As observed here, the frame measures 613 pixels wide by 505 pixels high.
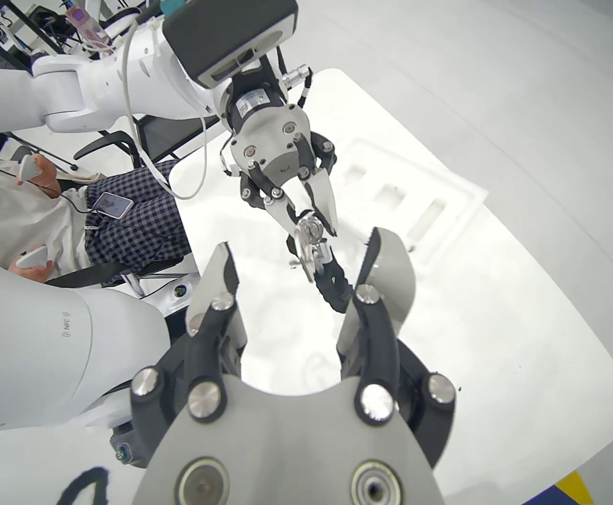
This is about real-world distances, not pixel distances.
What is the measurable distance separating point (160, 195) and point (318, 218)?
2.483ft

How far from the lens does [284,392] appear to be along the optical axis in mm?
426

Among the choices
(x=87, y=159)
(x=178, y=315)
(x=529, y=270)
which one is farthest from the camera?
(x=87, y=159)

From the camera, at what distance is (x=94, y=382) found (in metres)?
0.33

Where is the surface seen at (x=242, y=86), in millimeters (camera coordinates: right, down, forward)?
(-55, -147, 210)

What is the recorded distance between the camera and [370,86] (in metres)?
1.39

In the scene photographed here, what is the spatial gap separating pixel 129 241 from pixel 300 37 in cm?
194.7

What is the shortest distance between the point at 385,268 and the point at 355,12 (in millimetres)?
2414

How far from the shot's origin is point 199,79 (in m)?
0.12

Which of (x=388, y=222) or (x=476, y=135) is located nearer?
(x=388, y=222)

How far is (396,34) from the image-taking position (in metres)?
1.49

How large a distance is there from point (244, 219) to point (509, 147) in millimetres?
1379

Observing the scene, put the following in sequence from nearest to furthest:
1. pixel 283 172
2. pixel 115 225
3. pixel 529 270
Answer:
pixel 283 172 → pixel 529 270 → pixel 115 225

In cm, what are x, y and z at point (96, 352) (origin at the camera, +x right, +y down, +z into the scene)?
(-32.4, 17.5, 34.3)

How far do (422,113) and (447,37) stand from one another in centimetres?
70.6

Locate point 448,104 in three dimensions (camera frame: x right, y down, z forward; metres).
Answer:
(0.848, -0.789, 1.240)

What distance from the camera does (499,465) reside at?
31.2 cm

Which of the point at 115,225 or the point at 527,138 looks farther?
the point at 527,138

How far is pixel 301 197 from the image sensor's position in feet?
1.79

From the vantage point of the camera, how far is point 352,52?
4.988ft

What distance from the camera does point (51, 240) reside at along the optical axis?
24.70 inches

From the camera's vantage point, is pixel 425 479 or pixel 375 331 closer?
pixel 425 479

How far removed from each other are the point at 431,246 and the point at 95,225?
92.3 cm
